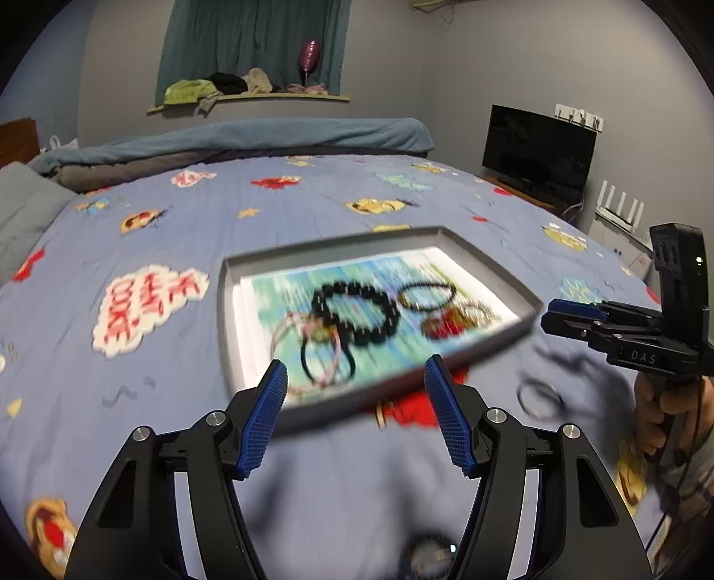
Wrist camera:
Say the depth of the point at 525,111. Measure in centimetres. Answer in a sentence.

Looking through the camera, the point at 525,111 is about 109.2 centimetres away.

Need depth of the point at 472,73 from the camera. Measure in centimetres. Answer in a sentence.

The point at 472,73 appears at a camera distance of 144.8 centimetres.

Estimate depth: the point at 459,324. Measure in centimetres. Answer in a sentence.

The distance between the lens and the point at 459,324 is 26.0 centimetres.

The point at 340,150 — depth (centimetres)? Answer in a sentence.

The point at 340,150 sits 100.2 centimetres from the camera.

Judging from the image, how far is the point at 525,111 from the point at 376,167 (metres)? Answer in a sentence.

The distance separating the point at 525,111 and the point at 376,167 is roughly 1.136 metres.

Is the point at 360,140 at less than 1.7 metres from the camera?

Yes

